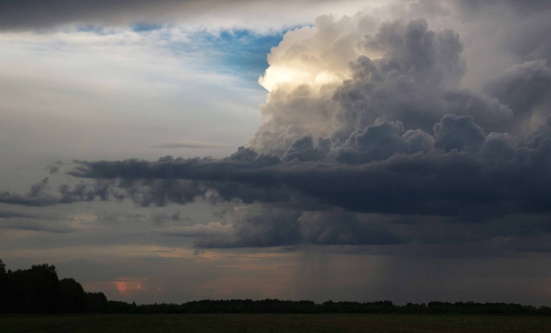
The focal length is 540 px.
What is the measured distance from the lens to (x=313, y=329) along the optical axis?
2788 inches

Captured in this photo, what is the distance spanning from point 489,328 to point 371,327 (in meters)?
18.4

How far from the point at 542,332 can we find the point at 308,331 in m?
29.4

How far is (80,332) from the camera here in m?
64.6

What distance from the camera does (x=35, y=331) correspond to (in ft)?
209

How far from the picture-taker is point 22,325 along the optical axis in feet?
255

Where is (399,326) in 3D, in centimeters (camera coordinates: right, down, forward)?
(1787, 2309, 7794)

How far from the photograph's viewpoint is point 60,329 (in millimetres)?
69688

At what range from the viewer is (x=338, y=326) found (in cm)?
7719

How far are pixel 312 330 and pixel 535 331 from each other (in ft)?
94.8

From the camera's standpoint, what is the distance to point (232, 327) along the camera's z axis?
7344 cm

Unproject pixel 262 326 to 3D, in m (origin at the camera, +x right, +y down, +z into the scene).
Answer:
(-1.75, 22.28, 75.19)

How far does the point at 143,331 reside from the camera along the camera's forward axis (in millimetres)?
64625

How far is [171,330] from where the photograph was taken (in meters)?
67.6

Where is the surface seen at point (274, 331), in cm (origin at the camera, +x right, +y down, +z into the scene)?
(-8, 1903, 6225)
